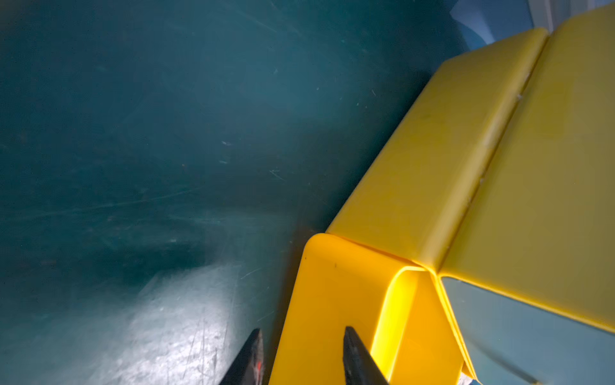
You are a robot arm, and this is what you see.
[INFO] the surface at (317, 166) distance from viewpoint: 14 centimetres
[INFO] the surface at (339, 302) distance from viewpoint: 10 centimetres
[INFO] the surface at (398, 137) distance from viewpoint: 16 centimetres
